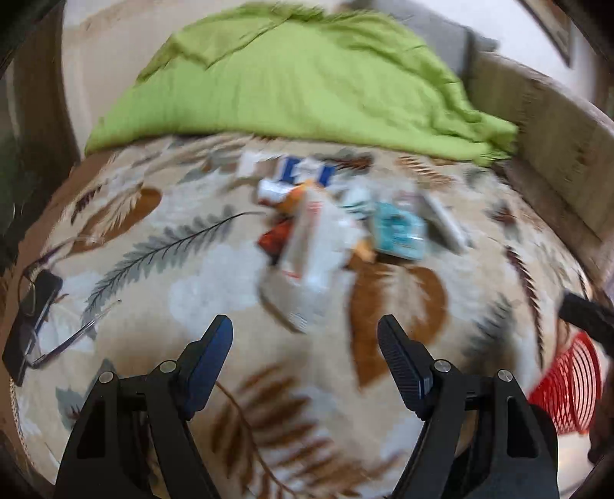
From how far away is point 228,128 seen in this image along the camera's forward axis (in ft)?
1.394

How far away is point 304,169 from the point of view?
29.8cm

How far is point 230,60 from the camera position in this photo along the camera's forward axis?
1.262 ft

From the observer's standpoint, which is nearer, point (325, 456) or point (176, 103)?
point (325, 456)

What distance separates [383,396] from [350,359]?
43 mm

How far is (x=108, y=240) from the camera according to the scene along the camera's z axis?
0.227 meters

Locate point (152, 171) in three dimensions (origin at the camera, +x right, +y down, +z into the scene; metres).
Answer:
(-0.268, -0.146, 0.329)

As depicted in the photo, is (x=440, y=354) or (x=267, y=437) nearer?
(x=267, y=437)

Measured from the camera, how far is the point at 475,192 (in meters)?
0.443

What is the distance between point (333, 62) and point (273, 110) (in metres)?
0.249

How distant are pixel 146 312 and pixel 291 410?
15.3 cm

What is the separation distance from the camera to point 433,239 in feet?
0.996

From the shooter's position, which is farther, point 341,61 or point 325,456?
point 341,61

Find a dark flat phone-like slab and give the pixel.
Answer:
(35, 317)

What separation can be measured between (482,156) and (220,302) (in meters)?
0.846

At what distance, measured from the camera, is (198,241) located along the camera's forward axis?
0.803 ft

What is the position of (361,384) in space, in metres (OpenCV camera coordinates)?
(0.044, 0.102, 0.164)

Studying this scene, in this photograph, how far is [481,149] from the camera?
0.555 metres
